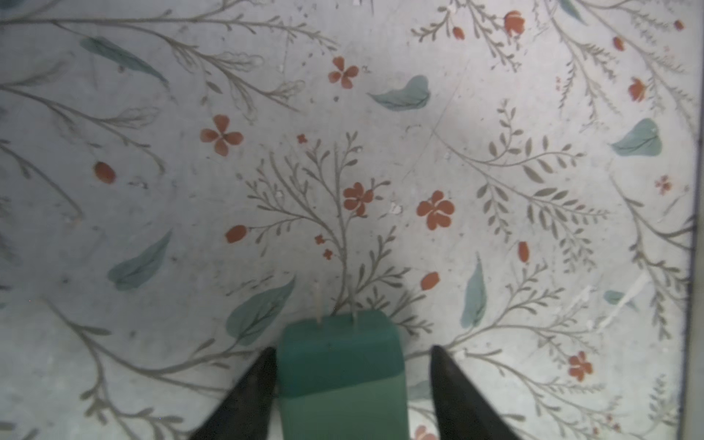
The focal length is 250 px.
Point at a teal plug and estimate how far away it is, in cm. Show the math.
Pixel: (341, 367)
Endpoints: (278, 381), (404, 374)
Apparent size = sqrt((404 - 278)**2 + (381 - 374)**2) = 126 px
Physical size ~ 4.0 cm
Distance from the camera = focal length * physical size / apparent size = 250 * 4.0 / 126 = 7.9 cm
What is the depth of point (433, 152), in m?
0.111
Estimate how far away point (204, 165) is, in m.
0.095
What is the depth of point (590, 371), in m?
0.123
